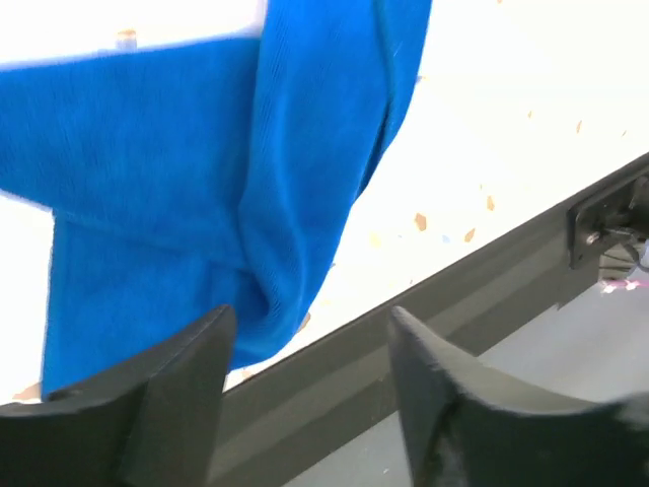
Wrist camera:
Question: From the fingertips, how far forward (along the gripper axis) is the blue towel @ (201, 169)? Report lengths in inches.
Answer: 3.0 inches

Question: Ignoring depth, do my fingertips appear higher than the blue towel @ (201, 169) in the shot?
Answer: No

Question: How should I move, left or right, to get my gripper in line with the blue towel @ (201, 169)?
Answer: Left

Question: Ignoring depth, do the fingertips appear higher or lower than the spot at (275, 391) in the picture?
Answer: Higher

